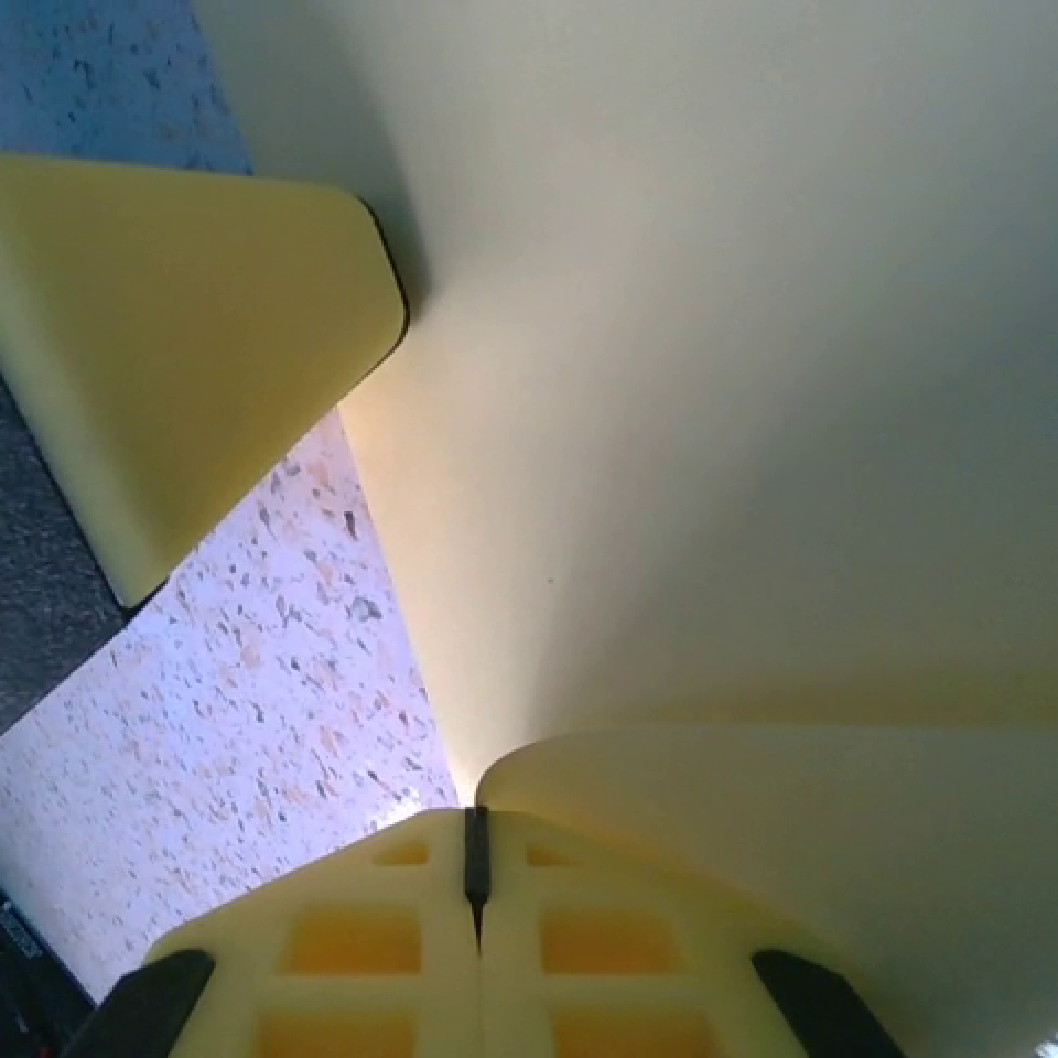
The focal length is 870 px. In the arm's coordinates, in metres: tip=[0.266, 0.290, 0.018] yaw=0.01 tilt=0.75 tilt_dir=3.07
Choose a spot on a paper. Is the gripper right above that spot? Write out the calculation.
Paper: at (794, 331)
Where the gripper would land: (535, 815)
Gap right in the image: about 0.025 m
Gap up in the image: about 0.058 m
Image right, in the arm's axes = (cos(yaw), sin(yaw)) = (cos(0.01), sin(0.01)) = (1.000, 0.010)
Image up, in the arm's axes = (-sin(yaw), cos(yaw)) = (-0.010, 1.000)
Move = gap right * image right + gap up * image up = 0.025 * (1.000, 0.010) + 0.058 * (-0.010, 1.000) = (0.024, 0.058) m
Goal = tip + move = (0.266, 0.290) + (0.024, 0.058) = (0.290, 0.348) m
Length of the move = sqrt(0.024^2 + 0.058^2) = 0.063 m
Lined up (within 0.02 m)? 0.063 >= 0.02, so no
